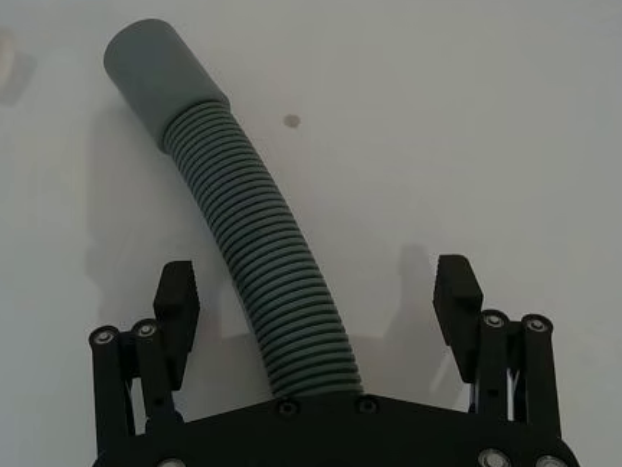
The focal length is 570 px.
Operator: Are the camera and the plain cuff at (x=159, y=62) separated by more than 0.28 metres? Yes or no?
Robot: No.
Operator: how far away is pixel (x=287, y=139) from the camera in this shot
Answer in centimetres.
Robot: 18.9 centimetres.
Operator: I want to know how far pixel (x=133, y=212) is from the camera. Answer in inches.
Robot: 6.9 inches.
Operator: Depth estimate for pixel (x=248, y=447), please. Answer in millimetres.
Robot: 109 millimetres.
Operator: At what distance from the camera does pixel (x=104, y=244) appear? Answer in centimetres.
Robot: 16.9 centimetres.
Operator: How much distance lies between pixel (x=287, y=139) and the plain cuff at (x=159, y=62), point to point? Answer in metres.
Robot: 0.048 metres.
